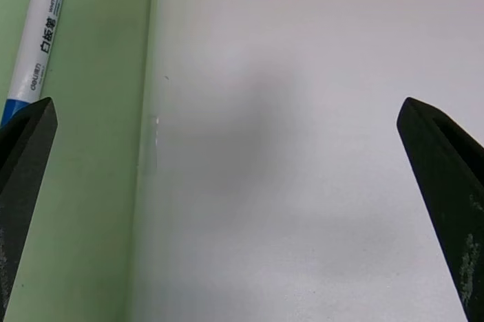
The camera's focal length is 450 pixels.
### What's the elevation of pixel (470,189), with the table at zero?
~5.5 inches.

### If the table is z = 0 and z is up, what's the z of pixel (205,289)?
~0.0 inches.

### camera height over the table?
~9.2 inches.

